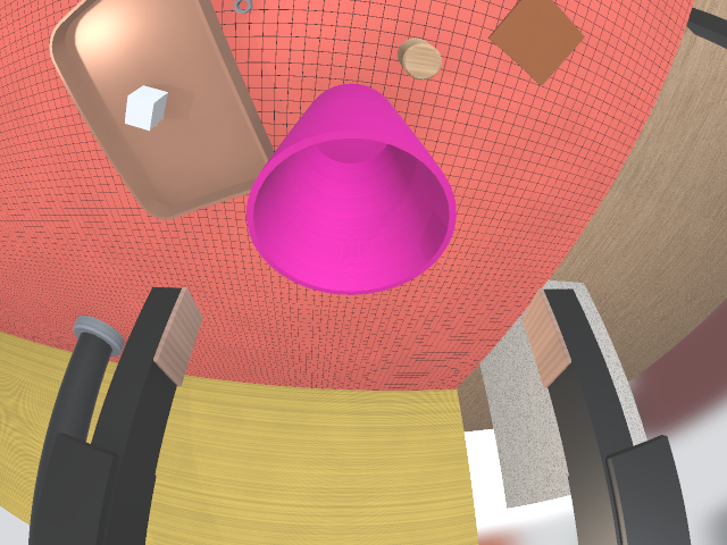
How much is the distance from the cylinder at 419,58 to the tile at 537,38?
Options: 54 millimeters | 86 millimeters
86 millimeters
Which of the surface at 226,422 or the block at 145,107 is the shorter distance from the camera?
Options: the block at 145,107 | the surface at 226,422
the block at 145,107
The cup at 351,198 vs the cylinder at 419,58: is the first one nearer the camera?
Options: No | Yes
No
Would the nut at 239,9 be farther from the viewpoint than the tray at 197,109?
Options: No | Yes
No
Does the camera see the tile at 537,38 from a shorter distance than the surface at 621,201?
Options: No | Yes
Yes
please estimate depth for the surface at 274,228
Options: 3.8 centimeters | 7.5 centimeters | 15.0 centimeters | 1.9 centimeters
15.0 centimeters
